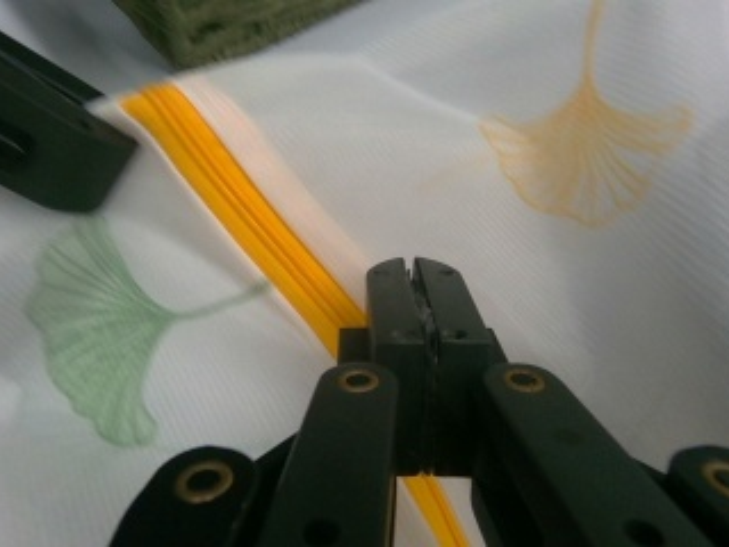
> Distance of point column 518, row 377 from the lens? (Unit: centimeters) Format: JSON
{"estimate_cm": 6.7}
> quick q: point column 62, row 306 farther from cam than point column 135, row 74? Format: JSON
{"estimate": false}
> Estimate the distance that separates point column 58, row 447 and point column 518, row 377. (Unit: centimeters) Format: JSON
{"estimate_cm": 8.6}
